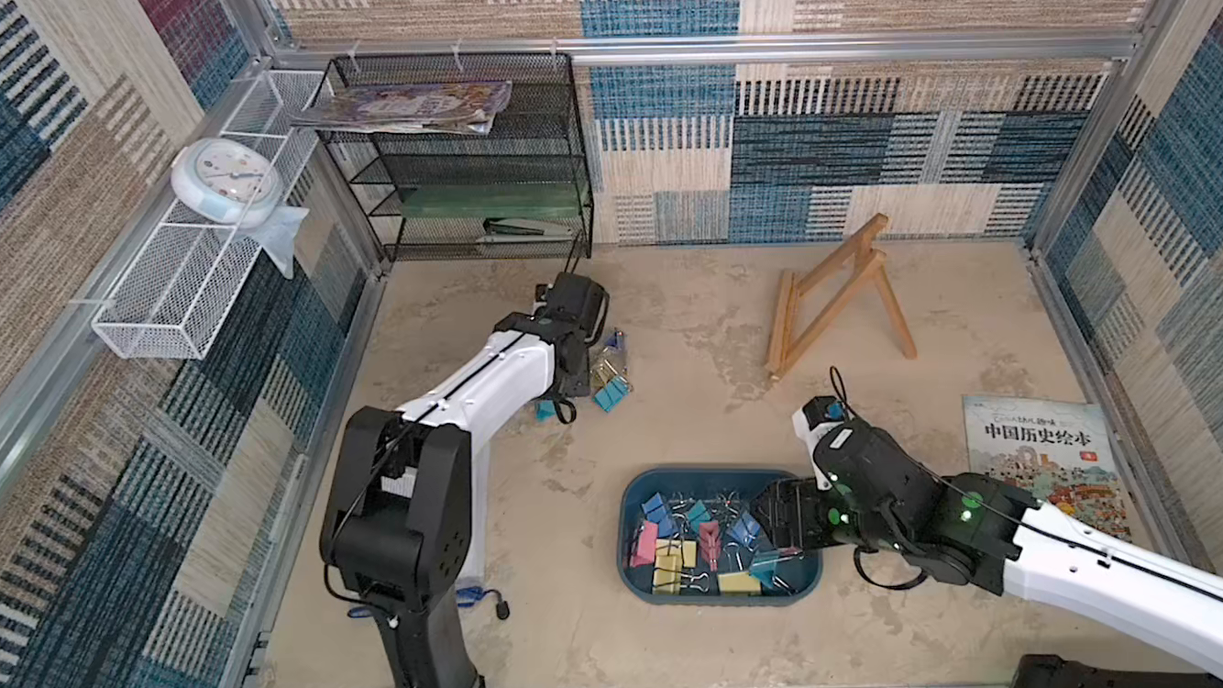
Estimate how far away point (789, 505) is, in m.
0.69
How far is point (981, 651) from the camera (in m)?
0.82
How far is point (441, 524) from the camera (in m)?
0.49
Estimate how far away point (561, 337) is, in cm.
69.6
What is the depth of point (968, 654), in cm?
81.6
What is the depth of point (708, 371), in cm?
107.0
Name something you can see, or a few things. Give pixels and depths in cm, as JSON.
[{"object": "olive yellow binder clip", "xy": [732, 583], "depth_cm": 84.9}, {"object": "wooden easel stand", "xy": [802, 309], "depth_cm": 109.4}, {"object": "black wire mesh shelf", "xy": [447, 160], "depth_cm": 112.3}]
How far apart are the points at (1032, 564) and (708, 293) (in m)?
0.72
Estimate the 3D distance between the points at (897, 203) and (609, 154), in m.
0.50
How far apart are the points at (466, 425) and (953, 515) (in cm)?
38.8
